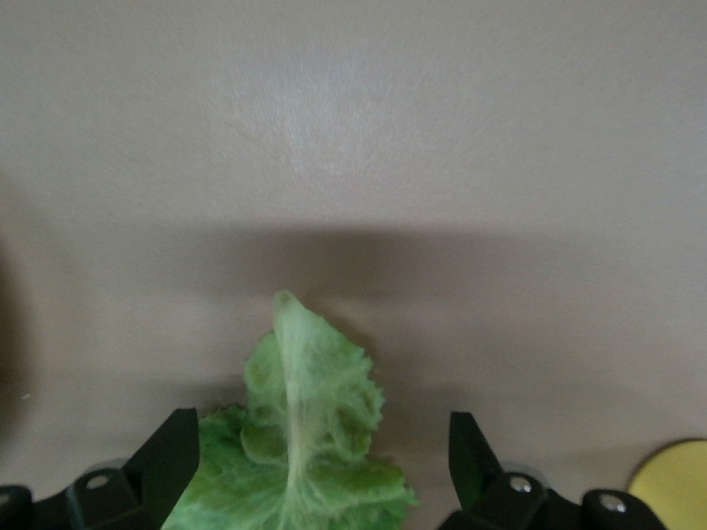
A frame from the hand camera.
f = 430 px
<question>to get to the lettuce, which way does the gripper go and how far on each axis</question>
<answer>About 1.9 centimeters to the left, 2.5 centimeters down and 1.2 centimeters forward.</answer>
